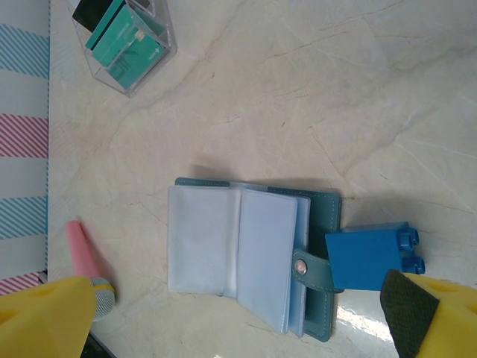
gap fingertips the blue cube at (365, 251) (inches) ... 4
